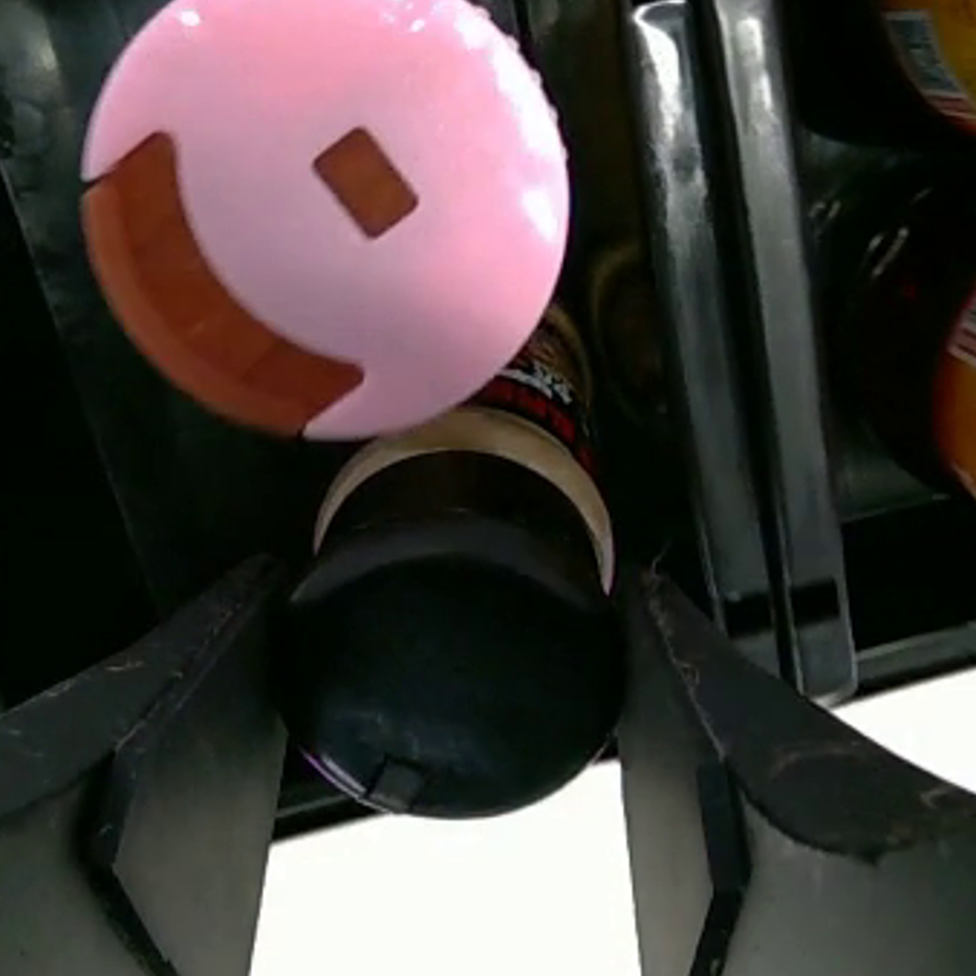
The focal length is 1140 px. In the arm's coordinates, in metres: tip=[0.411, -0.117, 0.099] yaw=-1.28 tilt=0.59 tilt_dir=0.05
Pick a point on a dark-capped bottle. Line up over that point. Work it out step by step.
Dark-capped bottle: pixel (451, 682)
Going straight down, the gripper lands at: (454, 586)
Offset right in the image: about -0.004 m
Offset up in the image: about 0.001 m
Image right, in the arm's axes = (cos(yaw), sin(yaw)) = (cos(-1.28), sin(-1.28)) = (0.287, -0.958)
Image up, in the arm's axes = (-sin(yaw), cos(yaw)) = (0.958, 0.287)
Move = offset right * image right + offset up * image up = -0.004 * (0.287, -0.958) + 0.001 * (0.958, 0.287) = (0.000, 0.004) m
New position = tip + move = (0.411, -0.117) + (0.000, 0.004) = (0.411, -0.113) m
Length of the move = sqrt(0.000^2 + 0.004^2) = 0.004 m
Lined up before moving (within 0.02 m)? 0.004 < 0.02, so yes
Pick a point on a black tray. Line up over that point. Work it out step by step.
Black tray: pixel (711, 189)
Going straight down, the gripper lands at: (454, 586)
Offset right in the image: about 0.034 m
Offset up in the image: about 0.050 m
Image right, in the arm's axes = (cos(yaw), sin(yaw)) = (cos(-1.28), sin(-1.28)) = (0.287, -0.958)
Image up, in the arm's axes = (-sin(yaw), cos(yaw)) = (0.958, 0.287)
Move = offset right * image right + offset up * image up = 0.034 * (0.287, -0.958) + 0.050 * (0.958, 0.287) = (0.058, -0.018) m
New position = tip + move = (0.411, -0.117) + (0.058, -0.018) = (0.469, -0.135) m
Length of the move = sqrt(0.058^2 + (-0.018)^2) = 0.061 m
Lined up before moving (within 0.02 m)? 0.061 >= 0.02, so no
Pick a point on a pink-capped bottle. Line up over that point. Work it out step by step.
Pink-capped bottle: pixel (327, 186)
Going straight down, the gripper lands at: (454, 586)
Offset right in the image: about -0.014 m
Offset up in the image: about 0.053 m
Image right, in the arm's axes = (cos(yaw), sin(yaw)) = (cos(-1.28), sin(-1.28)) = (0.287, -0.958)
Image up, in the arm's axes = (-sin(yaw), cos(yaw)) = (0.958, 0.287)
Move = offset right * image right + offset up * image up = -0.014 * (0.287, -0.958) + 0.053 * (0.958, 0.287) = (0.047, 0.029) m
New position = tip + move = (0.411, -0.117) + (0.047, 0.029) = (0.458, -0.088) m
Length of the move = sqrt(0.047^2 + 0.029^2) = 0.055 m
Lined up before moving (within 0.02 m)? 0.055 >= 0.02, so no
